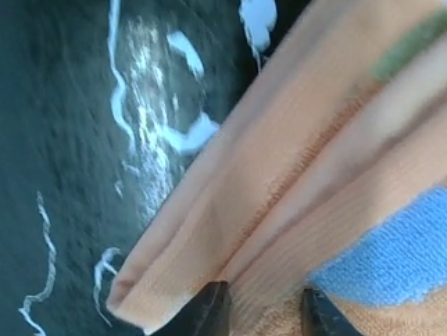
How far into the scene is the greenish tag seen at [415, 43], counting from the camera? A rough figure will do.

121 mm.

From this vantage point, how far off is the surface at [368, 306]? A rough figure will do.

142 mm.

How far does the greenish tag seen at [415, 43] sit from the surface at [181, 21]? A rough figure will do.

55 mm.

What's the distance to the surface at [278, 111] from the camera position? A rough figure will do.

130 mm.

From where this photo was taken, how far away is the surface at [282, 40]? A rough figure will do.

134 mm.

